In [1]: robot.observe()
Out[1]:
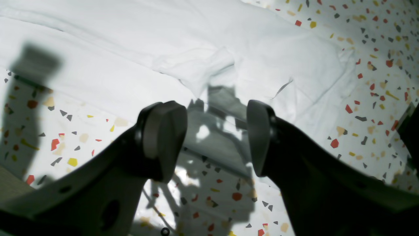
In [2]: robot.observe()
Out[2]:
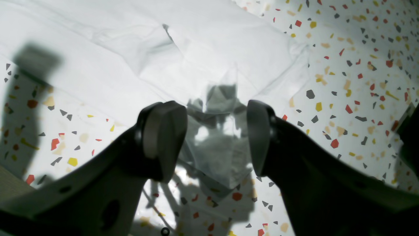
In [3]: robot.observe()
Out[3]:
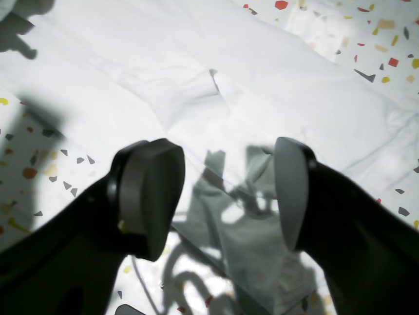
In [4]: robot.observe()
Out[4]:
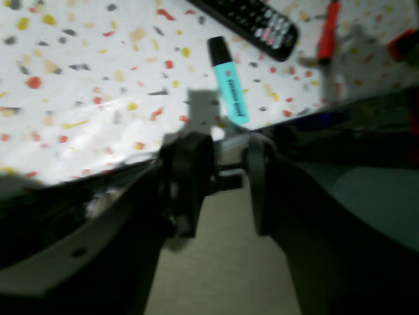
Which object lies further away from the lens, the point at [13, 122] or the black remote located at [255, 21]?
the black remote located at [255, 21]

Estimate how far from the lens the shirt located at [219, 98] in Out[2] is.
23.3 cm

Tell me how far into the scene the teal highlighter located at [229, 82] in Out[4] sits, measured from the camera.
28.6 cm

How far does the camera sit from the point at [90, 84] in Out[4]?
26.1 cm

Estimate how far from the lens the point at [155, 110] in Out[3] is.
28.9 cm

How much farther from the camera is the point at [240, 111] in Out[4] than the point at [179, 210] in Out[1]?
5.2 cm

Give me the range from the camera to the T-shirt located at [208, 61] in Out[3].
30.7 cm

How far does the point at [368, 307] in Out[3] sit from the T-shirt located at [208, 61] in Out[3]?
28.8 cm

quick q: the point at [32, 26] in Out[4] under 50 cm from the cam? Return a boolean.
true

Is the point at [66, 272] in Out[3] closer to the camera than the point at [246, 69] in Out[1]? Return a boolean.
true

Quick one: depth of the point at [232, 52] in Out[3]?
30.8 cm

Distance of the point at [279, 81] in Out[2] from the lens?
27.7 cm

